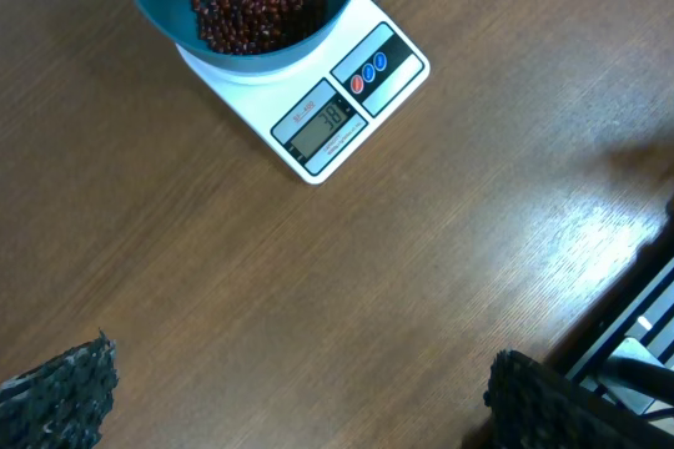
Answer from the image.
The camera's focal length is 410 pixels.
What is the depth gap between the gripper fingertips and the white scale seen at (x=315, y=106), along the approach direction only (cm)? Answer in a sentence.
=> That'd be 28.7 centimeters.
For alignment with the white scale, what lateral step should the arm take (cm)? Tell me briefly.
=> About 0.5 centimeters right, I think.
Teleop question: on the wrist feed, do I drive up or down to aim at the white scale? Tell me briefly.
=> In the picture, up.
